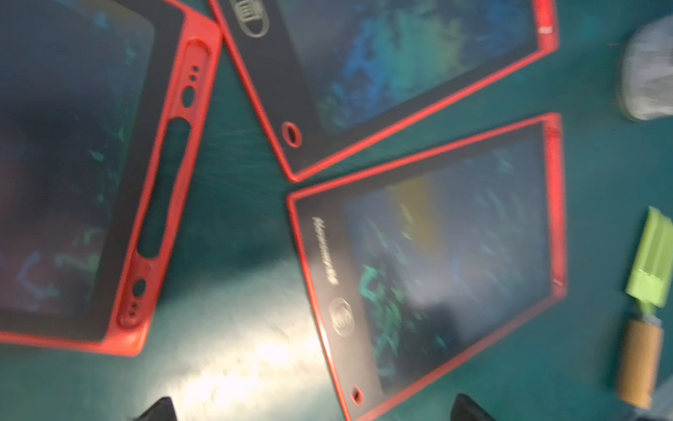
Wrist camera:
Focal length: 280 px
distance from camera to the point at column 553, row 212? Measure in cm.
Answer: 24.2 centimetres.
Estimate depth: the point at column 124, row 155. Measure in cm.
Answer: 11.4 centimetres.
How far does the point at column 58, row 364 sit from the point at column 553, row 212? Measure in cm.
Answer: 33.3 centimetres.
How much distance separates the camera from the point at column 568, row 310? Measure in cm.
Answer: 26.4 centimetres.
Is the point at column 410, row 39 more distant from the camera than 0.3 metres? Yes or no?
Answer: No.
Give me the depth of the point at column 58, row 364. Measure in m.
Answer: 0.103 metres.
